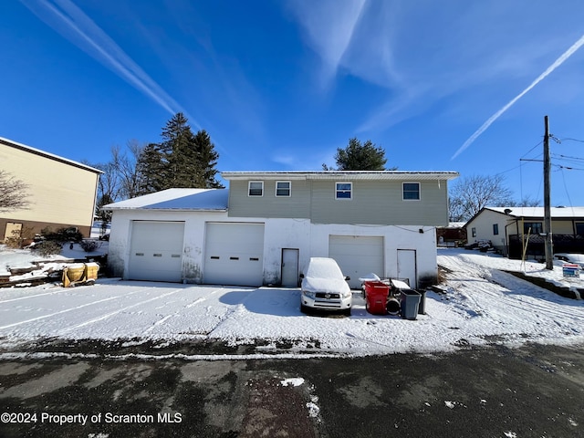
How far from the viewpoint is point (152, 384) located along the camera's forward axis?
385 centimetres

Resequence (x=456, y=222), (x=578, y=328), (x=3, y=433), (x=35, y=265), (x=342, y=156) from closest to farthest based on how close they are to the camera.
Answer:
(x=3, y=433)
(x=578, y=328)
(x=35, y=265)
(x=342, y=156)
(x=456, y=222)

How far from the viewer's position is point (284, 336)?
600 cm

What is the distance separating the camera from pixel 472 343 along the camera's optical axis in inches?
233

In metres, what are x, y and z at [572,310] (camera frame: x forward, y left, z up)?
(8.36, -9.42, -3.08)

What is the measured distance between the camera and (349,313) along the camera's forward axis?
309 inches

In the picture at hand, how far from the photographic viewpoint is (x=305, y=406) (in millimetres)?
3412

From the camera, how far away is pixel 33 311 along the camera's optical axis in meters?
7.25

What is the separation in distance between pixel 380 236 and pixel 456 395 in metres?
8.76

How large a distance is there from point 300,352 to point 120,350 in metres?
3.65

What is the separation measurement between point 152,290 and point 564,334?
1368 centimetres

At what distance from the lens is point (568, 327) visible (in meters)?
7.07

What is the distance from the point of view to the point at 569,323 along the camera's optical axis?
24.0 ft

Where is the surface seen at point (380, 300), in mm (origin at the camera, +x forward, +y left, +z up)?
(7949, -2839, -2606)

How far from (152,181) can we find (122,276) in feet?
60.4

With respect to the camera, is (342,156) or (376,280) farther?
(342,156)

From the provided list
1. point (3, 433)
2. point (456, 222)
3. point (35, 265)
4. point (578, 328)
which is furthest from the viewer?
point (456, 222)

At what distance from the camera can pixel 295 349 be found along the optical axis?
5.30 metres

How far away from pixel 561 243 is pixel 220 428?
2695cm

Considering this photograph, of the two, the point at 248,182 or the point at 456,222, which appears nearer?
the point at 248,182

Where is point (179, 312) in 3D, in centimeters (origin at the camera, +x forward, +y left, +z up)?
(757, 343, -284)

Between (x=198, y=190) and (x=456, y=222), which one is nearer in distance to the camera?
(x=198, y=190)

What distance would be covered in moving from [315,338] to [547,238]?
14.2m
